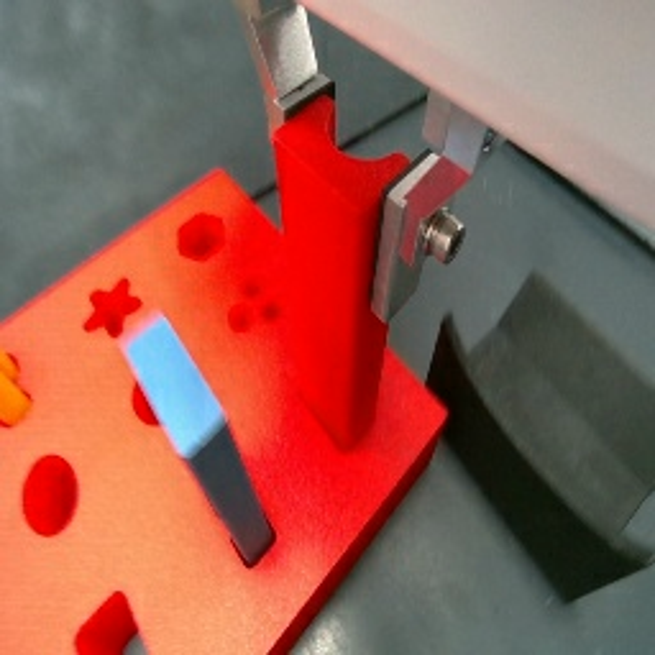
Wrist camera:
**Question:** Identify the direction, left or right, in which the red-orange board at column 121, row 512 must move to be horizontally centred in the picture.
**Answer:** right

**Question:** The direction from the blue-grey notched block at column 182, row 400 to the red-orange board at column 121, row 512 in the image: down or up?
**Answer:** down

**Question:** Measured from the camera, is the red-orange board at column 121, row 512 closer or farther than the blue-grey notched block at column 182, row 400?
**Answer:** farther

**Question:** Camera stays still; the blue-grey notched block at column 182, row 400 moves. Right or left to be horizontally centred?
**Answer:** right

